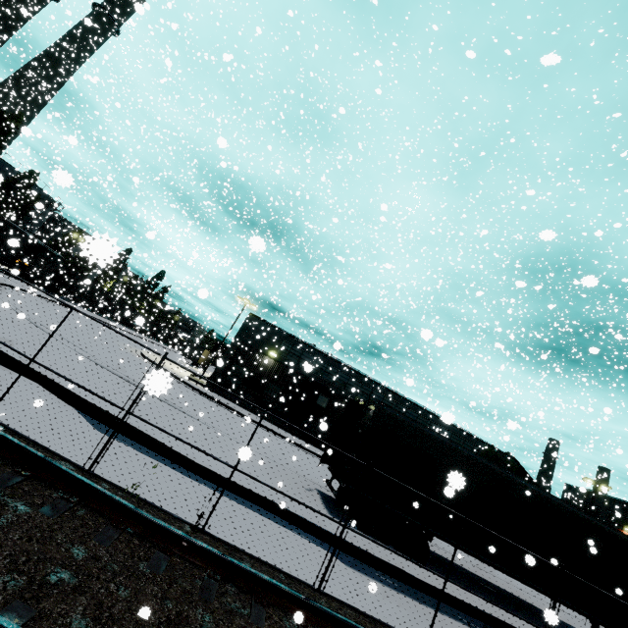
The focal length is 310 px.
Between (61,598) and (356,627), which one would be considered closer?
(61,598)

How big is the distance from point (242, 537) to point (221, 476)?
7.73 feet

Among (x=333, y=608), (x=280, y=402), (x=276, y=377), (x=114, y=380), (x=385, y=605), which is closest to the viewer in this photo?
(x=333, y=608)

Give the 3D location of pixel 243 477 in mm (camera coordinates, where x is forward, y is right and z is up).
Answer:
(8547, -1910, -4447)

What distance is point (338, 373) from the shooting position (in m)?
30.5

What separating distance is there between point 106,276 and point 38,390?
7665cm

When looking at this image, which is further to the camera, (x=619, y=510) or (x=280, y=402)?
(x=619, y=510)

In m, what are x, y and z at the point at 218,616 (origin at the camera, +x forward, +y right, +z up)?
(3.36, -1.02, -3.24)

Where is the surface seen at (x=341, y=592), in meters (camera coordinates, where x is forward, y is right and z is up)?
(5.60, 0.50, -4.96)

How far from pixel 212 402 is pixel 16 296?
16.4 meters

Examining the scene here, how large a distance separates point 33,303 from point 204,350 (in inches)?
1085

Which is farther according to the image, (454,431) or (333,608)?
(454,431)

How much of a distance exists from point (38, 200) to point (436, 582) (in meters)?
64.3

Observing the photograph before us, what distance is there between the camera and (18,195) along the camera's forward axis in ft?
151

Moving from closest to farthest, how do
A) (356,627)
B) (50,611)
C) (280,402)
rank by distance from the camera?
(50,611) < (356,627) < (280,402)

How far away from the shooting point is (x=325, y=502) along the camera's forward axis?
1058cm

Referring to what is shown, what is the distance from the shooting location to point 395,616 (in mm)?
5754

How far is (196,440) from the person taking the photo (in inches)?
380

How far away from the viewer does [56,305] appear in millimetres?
33062

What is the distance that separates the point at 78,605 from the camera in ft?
8.79

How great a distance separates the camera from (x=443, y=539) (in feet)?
31.7

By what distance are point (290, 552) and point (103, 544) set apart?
12.4 feet

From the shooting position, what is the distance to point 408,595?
801cm
